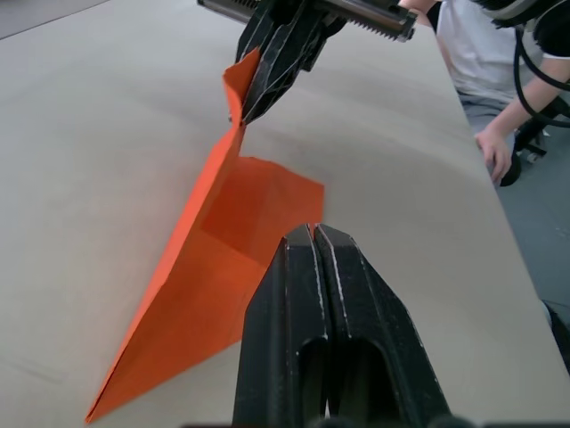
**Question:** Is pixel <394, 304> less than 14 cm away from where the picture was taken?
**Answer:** yes

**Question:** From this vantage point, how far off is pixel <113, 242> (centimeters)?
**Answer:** About 17.2 cm from the camera.

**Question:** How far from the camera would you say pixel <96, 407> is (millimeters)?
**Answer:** Somewhere near 121 mm.

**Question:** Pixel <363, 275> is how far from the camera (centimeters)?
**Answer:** Roughly 6.9 cm from the viewpoint.

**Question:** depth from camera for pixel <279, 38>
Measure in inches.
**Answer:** The camera is 6.2 in from pixel <279, 38>.

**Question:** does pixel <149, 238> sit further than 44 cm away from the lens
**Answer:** no

